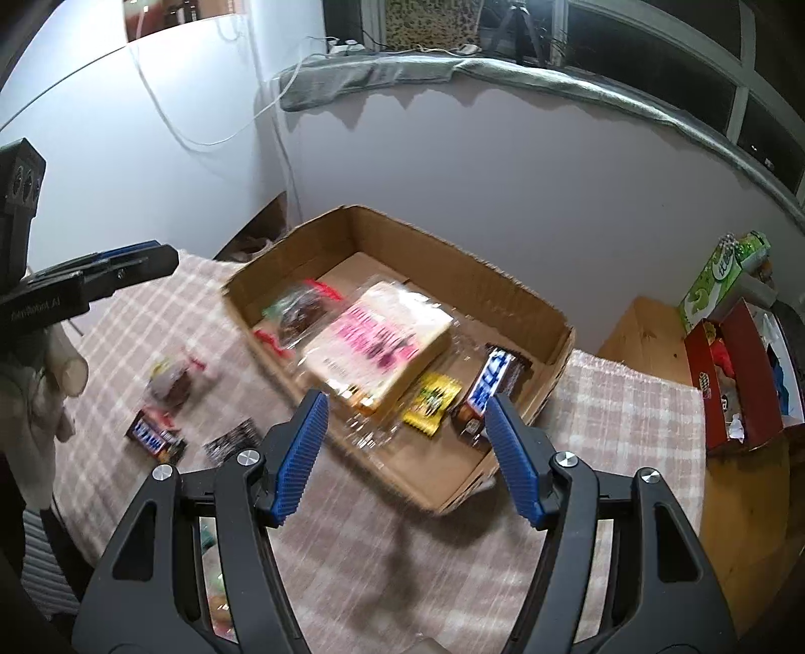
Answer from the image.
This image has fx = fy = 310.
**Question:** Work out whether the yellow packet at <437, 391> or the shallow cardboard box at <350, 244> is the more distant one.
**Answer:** shallow cardboard box

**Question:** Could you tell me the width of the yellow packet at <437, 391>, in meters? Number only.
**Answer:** 0.025

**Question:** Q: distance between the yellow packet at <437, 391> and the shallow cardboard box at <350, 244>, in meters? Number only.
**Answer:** 0.201

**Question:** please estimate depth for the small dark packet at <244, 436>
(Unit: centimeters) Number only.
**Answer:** 21.7

